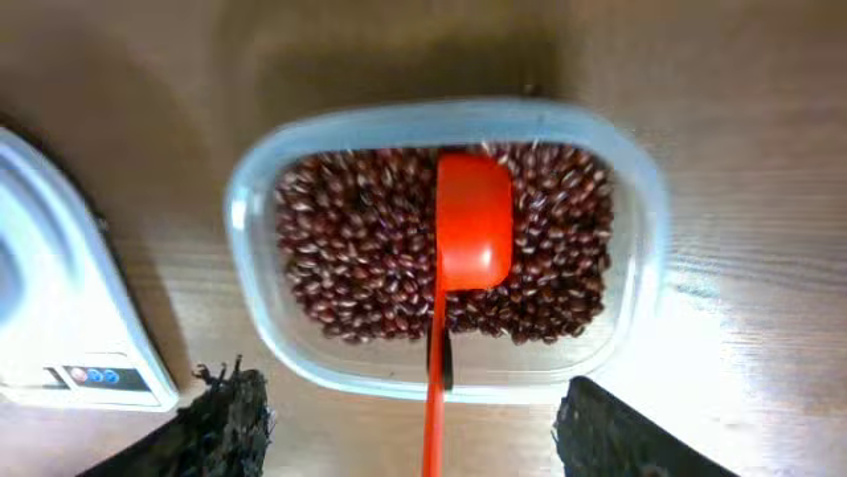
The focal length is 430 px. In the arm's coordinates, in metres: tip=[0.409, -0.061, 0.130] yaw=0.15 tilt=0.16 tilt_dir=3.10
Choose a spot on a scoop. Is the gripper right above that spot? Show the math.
Scoop: pixel (473, 239)
Where the gripper would land: (452, 250)
Gap right in the picture ~ 0.008 m
Gap up in the picture ~ 0.005 m
Picture right, in the arm's axes = (cos(yaw), sin(yaw)) = (cos(0.15), sin(0.15)) = (0.989, 0.149)
Picture up, in the arm's axes = (-sin(yaw), cos(yaw)) = (-0.149, 0.989)
Move = gap right * picture right + gap up * picture up = 0.008 * (0.989, 0.149) + 0.005 * (-0.149, 0.989) = (0.007, 0.006) m
New position = tip + move = (0.409, -0.061) + (0.007, 0.006) = (0.416, -0.055) m
Length of the move = sqrt(0.007**2 + 0.006**2) = 0.009 m
Lined up (within 0.02 m)? 0.009 < 0.02, so yes
